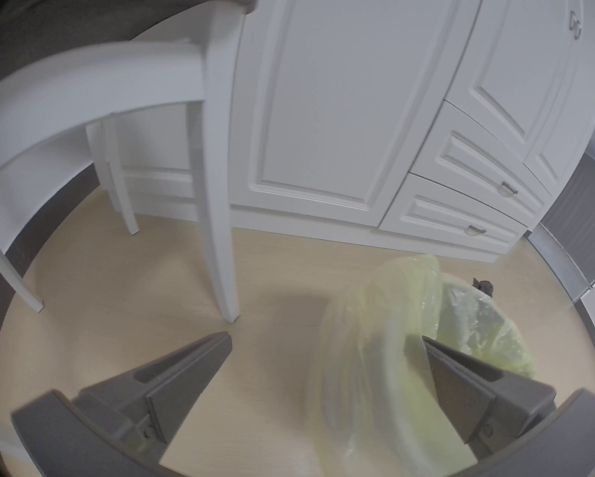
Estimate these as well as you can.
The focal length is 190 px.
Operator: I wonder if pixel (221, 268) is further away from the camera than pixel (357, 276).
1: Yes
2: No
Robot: 2: No
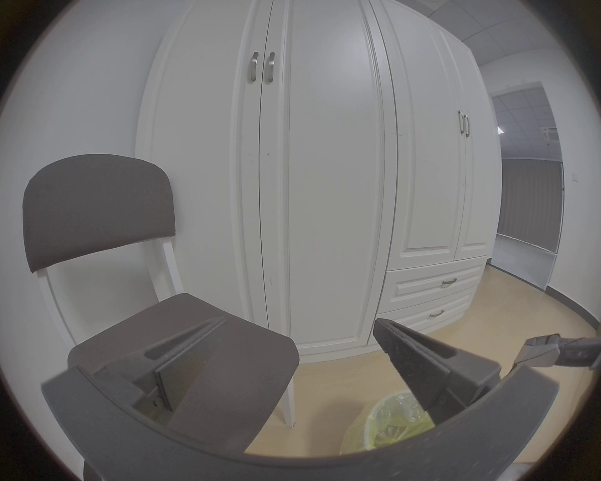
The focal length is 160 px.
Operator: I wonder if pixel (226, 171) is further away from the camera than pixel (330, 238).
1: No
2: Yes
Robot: 1: No
